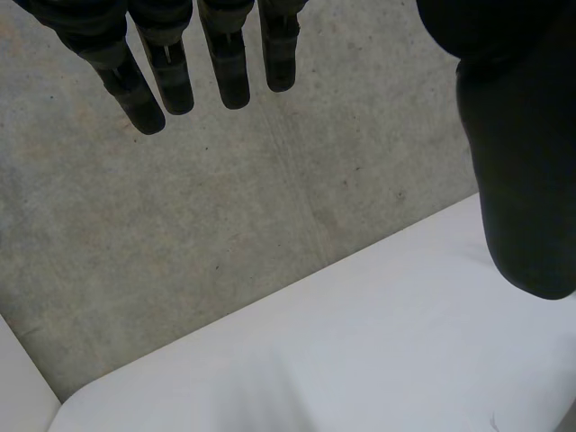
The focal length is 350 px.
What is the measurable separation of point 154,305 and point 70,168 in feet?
0.939

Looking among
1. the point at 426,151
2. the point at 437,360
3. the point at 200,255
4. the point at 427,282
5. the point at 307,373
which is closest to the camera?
the point at 437,360

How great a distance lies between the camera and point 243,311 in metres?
0.701

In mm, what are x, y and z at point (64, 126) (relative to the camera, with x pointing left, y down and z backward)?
(375, -155, -584)

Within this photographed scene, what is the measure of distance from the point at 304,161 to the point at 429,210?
323mm

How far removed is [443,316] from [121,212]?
0.551 meters

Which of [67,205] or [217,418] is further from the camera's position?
[67,205]

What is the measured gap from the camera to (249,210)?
69.4 centimetres

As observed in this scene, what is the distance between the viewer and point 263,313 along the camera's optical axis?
663 mm

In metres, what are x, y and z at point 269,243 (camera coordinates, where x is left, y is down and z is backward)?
(0.039, 0.050, -0.717)

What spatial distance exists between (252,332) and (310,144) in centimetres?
37.5

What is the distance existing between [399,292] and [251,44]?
509 millimetres

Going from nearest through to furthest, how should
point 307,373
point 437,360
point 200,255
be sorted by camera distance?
point 437,360 → point 307,373 → point 200,255

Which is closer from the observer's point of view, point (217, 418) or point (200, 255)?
point (217, 418)

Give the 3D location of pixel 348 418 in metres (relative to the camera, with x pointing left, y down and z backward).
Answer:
(-0.065, 0.215, -0.379)

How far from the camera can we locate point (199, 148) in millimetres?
649

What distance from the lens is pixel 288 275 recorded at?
0.739m

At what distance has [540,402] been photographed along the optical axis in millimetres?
321

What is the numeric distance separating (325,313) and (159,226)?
33.8 cm

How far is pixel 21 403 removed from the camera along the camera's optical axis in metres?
0.546

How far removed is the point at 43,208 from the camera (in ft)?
1.953

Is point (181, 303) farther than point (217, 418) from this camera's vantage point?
Yes

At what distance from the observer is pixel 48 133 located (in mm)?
580
